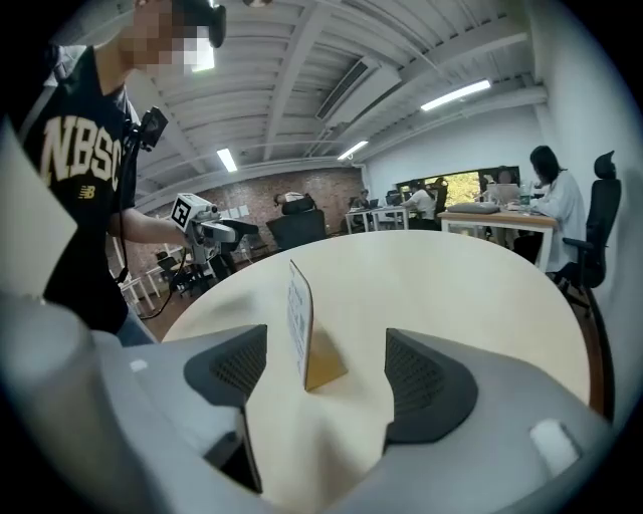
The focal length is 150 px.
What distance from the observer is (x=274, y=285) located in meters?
0.42

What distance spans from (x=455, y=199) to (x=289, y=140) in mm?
4328

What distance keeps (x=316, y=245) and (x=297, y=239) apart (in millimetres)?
739

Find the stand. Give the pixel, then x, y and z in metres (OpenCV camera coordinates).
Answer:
(299, 321), at (-0.024, 0.066, 0.148)

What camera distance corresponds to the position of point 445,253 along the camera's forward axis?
1.160 ft

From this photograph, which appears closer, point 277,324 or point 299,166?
point 277,324

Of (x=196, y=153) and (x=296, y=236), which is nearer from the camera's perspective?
(x=296, y=236)

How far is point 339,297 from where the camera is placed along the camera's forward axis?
0.29 meters

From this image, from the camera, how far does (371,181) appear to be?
494.2 centimetres

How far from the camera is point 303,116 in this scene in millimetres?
2343

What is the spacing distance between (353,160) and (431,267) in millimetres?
5156

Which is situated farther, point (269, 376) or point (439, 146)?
point (439, 146)

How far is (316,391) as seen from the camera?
0.431 ft

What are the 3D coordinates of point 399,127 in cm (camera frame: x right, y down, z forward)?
(190.9, -326.3, 293.4)

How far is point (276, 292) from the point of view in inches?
14.94

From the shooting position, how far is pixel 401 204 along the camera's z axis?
2.19 metres

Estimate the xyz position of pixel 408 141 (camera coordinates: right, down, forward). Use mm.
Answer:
(2230, -3061, 3142)

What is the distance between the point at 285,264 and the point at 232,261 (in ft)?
9.85
